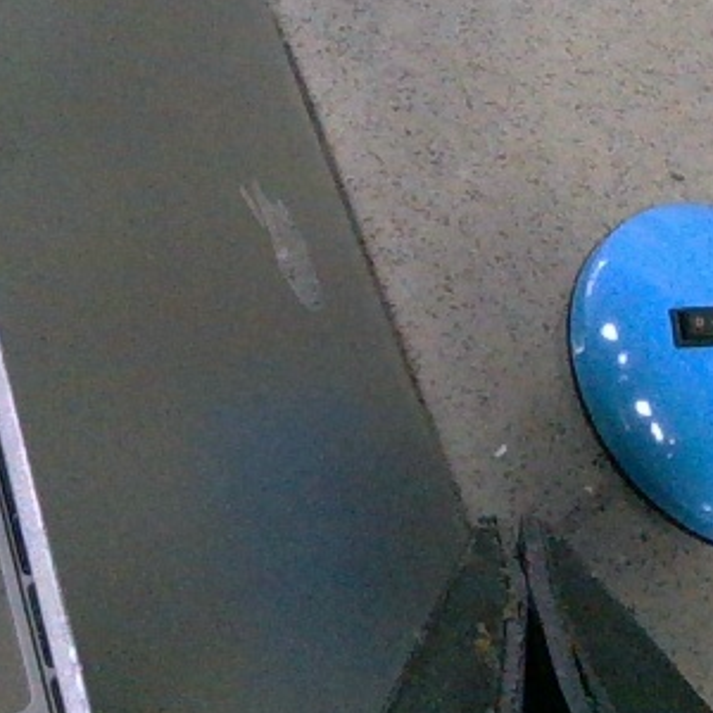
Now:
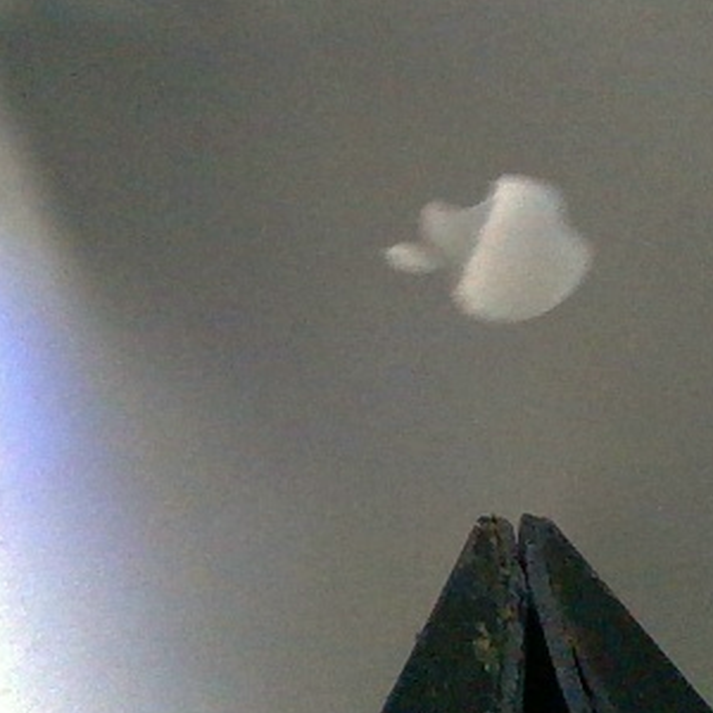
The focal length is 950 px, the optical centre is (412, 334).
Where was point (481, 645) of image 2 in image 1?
on the gripper
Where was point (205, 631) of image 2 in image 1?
out of view
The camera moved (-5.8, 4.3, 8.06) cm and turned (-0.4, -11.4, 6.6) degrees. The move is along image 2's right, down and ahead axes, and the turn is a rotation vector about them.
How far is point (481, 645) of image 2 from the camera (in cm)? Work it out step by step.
Match in image 1: it moves with the camera, so can't triangulate
Depth: about 7.7 cm
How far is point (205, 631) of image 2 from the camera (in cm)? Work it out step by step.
Match in image 1: out of view, so can't triangulate
Depth: about 15.3 cm
